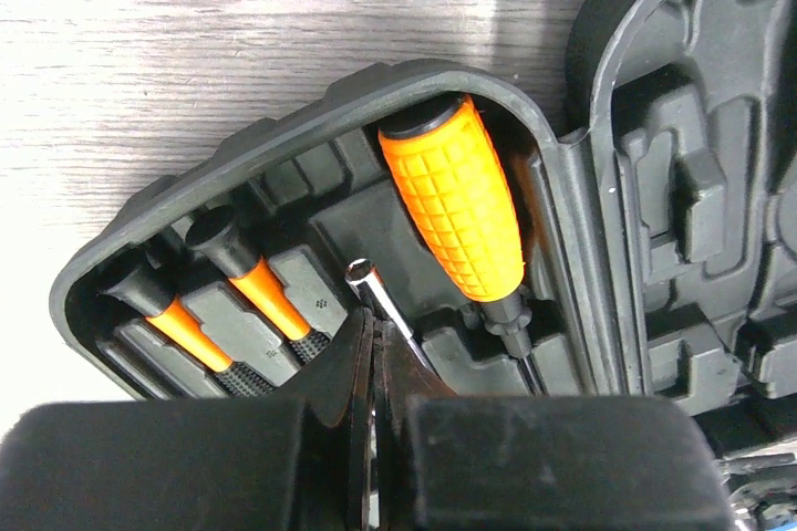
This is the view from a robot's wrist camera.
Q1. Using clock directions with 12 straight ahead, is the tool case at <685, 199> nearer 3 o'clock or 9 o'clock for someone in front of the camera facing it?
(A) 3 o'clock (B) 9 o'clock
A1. B

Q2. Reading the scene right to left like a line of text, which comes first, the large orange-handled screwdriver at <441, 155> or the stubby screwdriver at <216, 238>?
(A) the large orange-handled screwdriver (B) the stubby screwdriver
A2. A

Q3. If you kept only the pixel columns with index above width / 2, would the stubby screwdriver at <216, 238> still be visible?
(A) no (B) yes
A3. A

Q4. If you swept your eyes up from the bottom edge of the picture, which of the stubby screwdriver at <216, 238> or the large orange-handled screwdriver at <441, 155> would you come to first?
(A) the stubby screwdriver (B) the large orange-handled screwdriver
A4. A

